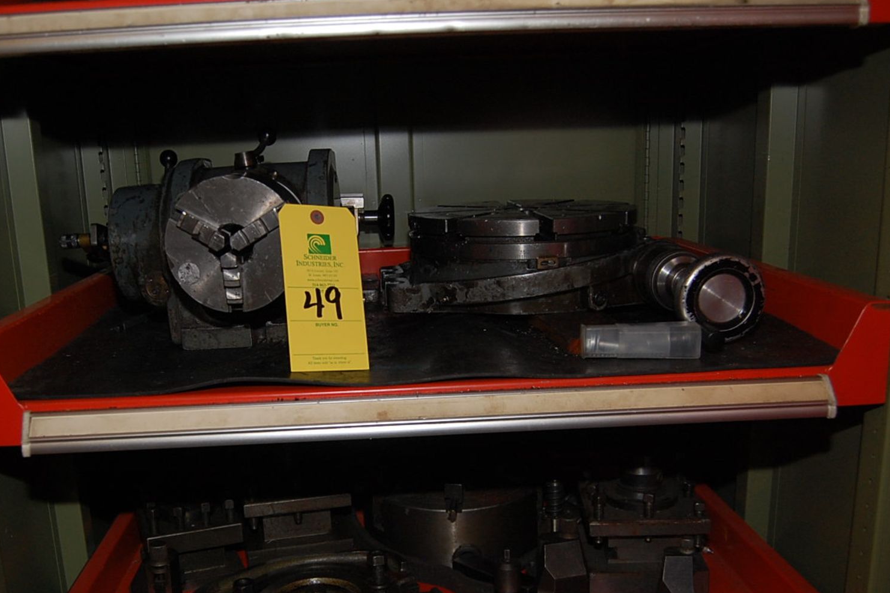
Size-wise, of the clear plastic container and the yellow auction tag, the bigger one is the yellow auction tag.
The yellow auction tag is approximately 73 millimeters in width.
The physical width of the clear plastic container comes out to 33 millimeters.
A ruler laid along the black rubber mat would read about 819 millimeters.
From the lens, the yellow auction tag is about 986 millimeters away.
